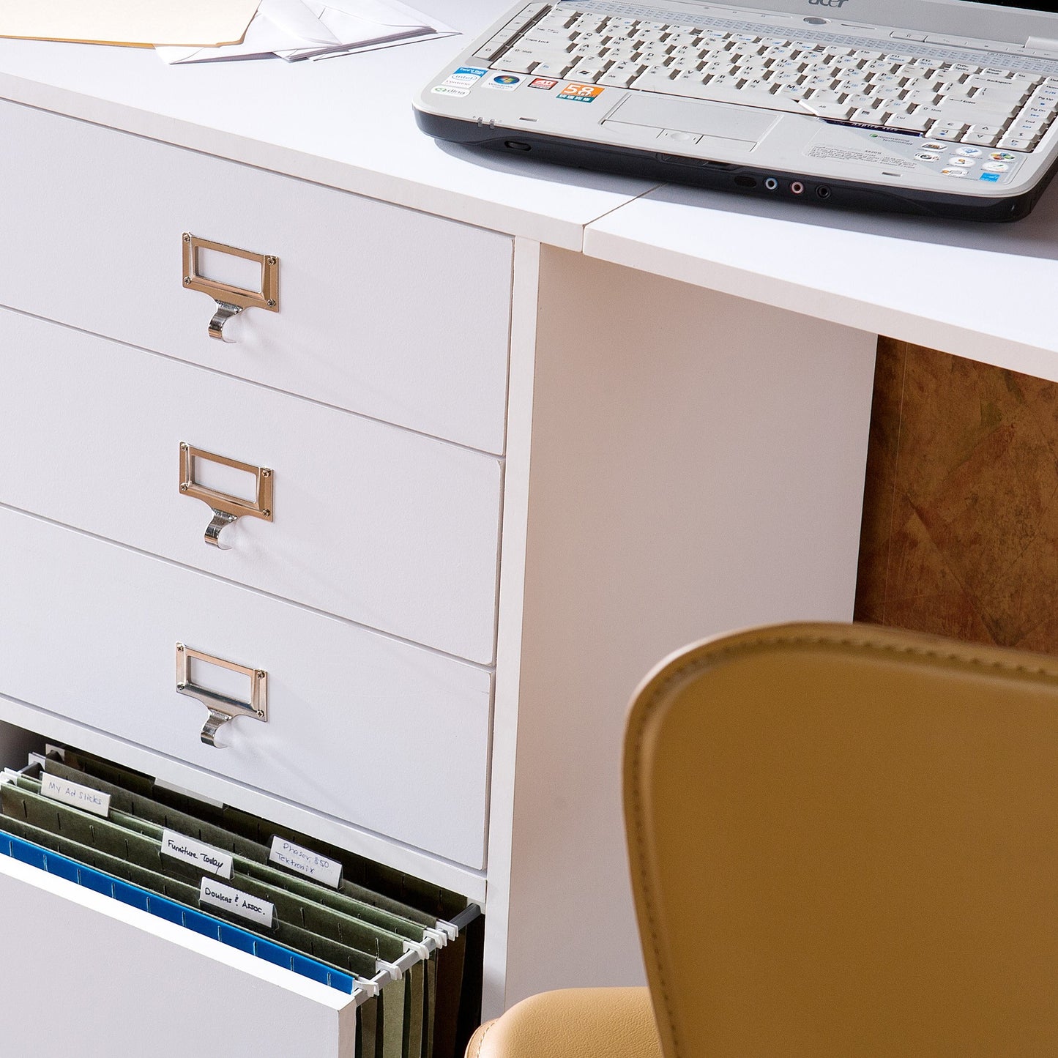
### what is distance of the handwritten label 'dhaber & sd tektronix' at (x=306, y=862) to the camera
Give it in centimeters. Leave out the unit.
169.4

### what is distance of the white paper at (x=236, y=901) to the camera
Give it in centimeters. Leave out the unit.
165.7

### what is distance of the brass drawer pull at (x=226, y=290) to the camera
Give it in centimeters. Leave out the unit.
154.8

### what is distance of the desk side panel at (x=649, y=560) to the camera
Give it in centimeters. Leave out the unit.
161.3

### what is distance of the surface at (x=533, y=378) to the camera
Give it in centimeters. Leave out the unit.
145.7

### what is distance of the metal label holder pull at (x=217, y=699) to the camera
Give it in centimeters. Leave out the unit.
166.4

